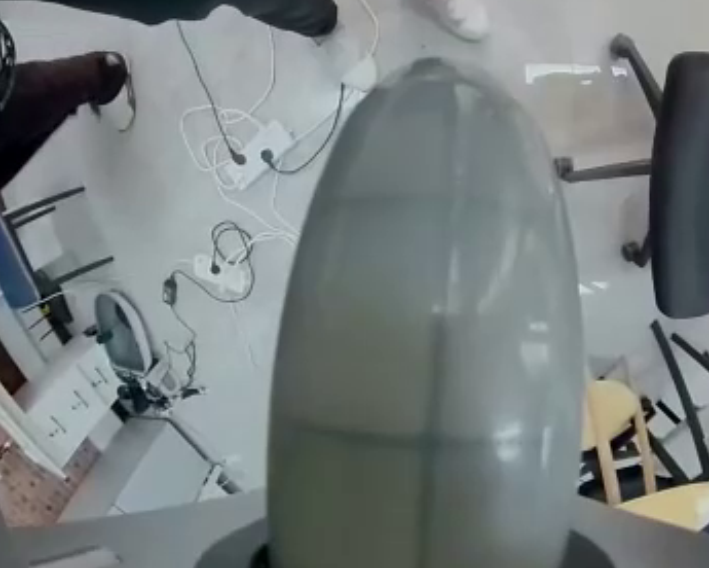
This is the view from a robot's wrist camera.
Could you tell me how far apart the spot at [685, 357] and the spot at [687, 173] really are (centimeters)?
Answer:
My estimate is 112.5 cm.
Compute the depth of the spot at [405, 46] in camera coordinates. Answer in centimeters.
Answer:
The depth is 72.7 cm.
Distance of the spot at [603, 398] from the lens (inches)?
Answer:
29.6 in, roughly.
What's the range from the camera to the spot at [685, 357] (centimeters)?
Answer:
About 84.8 cm.
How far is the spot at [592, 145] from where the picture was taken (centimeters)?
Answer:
It's about 69.4 cm away.
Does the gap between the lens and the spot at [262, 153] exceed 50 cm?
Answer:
yes
